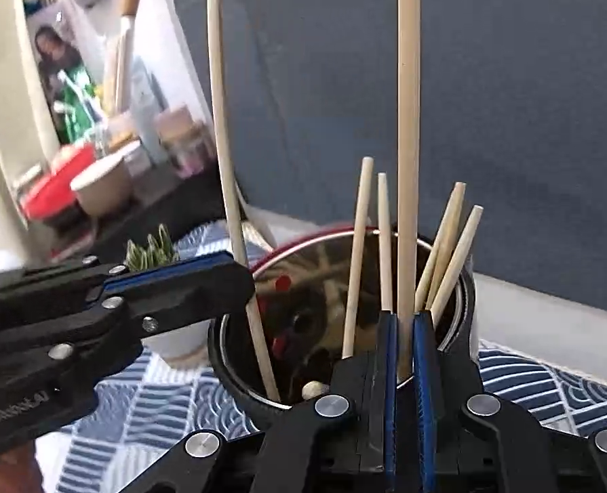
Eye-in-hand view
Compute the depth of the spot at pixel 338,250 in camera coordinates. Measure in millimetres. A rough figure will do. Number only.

201

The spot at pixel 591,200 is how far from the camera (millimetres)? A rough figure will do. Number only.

224

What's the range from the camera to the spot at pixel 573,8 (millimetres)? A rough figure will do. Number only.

163

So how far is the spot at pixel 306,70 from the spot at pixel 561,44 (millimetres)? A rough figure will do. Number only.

238

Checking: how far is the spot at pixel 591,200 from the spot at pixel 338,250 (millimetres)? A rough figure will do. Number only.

173

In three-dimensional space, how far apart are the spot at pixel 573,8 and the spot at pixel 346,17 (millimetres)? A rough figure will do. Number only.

178

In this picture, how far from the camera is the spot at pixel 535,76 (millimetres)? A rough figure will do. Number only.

207

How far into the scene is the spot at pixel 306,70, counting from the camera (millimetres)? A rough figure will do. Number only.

366

